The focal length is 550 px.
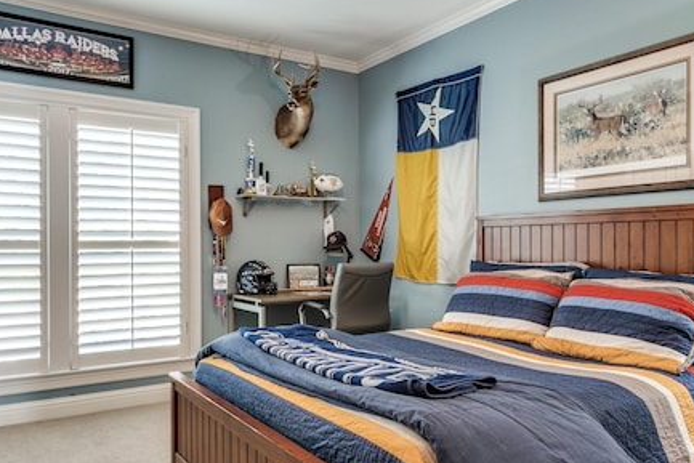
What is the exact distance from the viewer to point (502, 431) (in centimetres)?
148

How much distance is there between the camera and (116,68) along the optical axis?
4009 millimetres

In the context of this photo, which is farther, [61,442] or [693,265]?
[61,442]

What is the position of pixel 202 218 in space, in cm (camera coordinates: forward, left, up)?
(433, 114, 10)

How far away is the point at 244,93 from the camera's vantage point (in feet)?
15.1

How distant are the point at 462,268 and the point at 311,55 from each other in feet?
7.51

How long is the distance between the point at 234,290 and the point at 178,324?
0.55 metres

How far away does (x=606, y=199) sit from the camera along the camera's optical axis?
320 cm

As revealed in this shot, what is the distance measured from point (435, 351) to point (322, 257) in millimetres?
2532

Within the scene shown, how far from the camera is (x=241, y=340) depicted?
2.60 metres

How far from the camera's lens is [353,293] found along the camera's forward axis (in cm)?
397

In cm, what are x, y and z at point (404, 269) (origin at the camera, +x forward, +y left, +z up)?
(461, -48, -32)

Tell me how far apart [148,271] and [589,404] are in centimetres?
317

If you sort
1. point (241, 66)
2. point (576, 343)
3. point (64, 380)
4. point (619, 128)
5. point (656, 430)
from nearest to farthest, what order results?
point (656, 430)
point (576, 343)
point (619, 128)
point (64, 380)
point (241, 66)

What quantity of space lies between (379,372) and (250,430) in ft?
1.63

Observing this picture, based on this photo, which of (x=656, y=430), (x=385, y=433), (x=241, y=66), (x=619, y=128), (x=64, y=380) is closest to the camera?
(x=385, y=433)

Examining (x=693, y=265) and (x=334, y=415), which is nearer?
(x=334, y=415)

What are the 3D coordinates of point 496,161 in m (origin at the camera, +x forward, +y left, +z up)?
(3.87, -1.03, 0.49)

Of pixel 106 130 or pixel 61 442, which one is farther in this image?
pixel 106 130

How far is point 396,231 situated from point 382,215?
0.23 metres

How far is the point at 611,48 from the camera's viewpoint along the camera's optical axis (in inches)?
125

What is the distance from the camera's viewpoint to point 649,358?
2.29 metres

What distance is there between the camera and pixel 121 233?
156 inches
